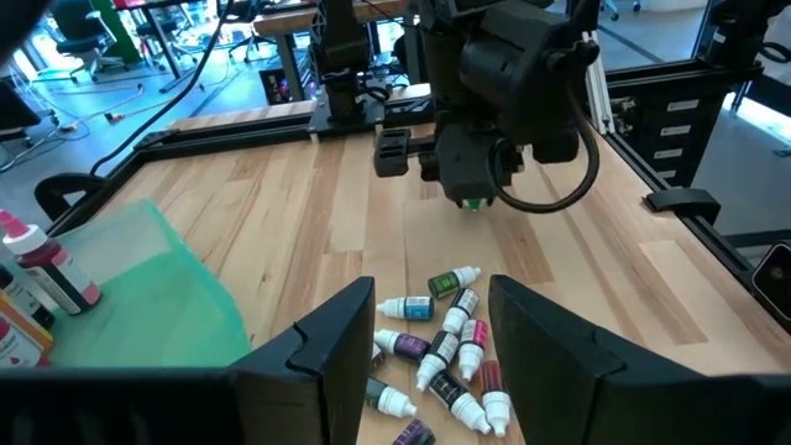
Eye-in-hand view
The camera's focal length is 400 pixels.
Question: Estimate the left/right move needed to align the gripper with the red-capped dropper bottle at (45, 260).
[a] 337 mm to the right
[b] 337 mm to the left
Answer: b

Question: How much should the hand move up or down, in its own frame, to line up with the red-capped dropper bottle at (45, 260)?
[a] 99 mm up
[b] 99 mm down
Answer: b

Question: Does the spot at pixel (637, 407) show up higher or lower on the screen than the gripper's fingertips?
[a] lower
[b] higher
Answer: a

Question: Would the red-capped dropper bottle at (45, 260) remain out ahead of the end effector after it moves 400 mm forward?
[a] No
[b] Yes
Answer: a

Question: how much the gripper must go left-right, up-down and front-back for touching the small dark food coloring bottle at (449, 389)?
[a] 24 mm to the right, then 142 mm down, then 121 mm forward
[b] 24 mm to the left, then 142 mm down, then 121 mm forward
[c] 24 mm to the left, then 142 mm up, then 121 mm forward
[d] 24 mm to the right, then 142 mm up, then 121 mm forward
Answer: a

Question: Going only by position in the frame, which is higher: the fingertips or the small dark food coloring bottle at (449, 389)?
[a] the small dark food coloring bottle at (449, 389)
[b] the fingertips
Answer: b

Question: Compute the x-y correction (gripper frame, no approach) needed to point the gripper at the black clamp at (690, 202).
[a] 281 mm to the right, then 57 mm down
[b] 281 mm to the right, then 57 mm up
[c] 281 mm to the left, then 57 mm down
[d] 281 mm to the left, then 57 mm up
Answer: a

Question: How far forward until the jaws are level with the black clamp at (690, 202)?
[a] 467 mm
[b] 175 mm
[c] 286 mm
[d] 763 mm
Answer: c

